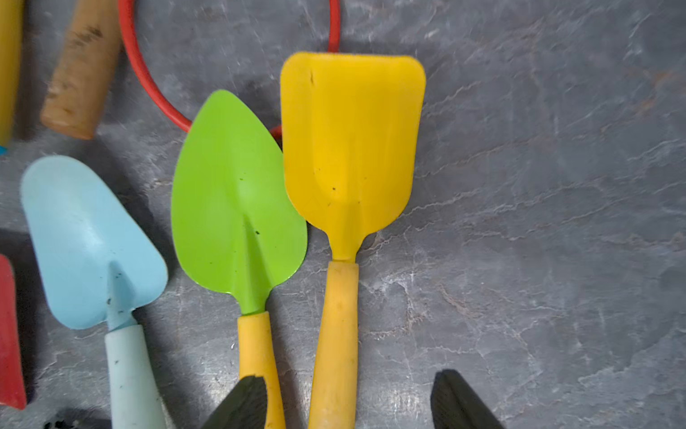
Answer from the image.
What's the camera depth reading for the green shovel at (x=236, y=199)?
(1) 18cm
(2) 30cm
1
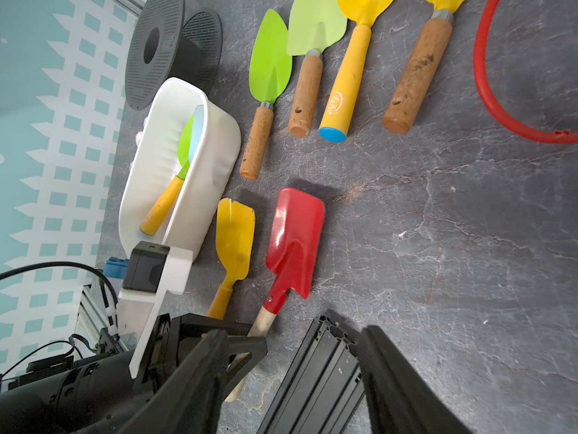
What's the camera depth reading for the yellow shovel at (x=234, y=237)?
(1) 30cm
(2) 48cm
1
